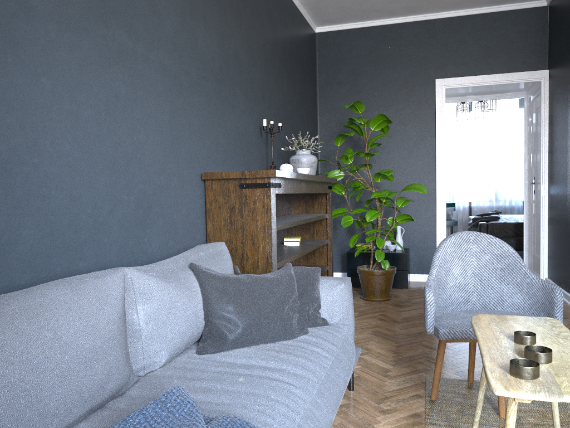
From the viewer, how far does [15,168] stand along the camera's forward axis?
5.24ft

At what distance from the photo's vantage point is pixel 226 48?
3280 millimetres

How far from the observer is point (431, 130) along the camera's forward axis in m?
5.58

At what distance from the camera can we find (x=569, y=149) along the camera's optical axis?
443 cm

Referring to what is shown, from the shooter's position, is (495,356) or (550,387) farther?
(495,356)

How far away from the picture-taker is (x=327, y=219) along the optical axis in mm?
4553

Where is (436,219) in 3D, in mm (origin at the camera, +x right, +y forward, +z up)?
(1721, 5621, 23)

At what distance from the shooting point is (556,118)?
4.87 metres

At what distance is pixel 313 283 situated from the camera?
7.73 feet

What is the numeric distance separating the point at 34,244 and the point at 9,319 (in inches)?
21.2

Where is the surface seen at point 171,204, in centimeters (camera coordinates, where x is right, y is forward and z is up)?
(-59, 256, 9)

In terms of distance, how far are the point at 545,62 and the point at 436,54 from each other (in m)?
1.12

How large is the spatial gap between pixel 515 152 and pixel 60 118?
9330 mm

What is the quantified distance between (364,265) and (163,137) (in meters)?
2.96

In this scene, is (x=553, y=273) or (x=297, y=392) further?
(x=553, y=273)

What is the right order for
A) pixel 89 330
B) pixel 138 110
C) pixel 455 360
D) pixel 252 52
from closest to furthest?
pixel 89 330, pixel 138 110, pixel 455 360, pixel 252 52

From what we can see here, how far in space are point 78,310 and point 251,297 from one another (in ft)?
2.51

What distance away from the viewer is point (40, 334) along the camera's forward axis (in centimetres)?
122

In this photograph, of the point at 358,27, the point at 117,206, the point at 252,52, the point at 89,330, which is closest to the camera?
the point at 89,330

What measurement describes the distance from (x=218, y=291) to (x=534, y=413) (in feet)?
5.11

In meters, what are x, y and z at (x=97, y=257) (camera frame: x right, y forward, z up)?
(-0.75, 1.99, -0.14)

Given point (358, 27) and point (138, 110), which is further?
point (358, 27)

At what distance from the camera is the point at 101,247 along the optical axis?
201 centimetres
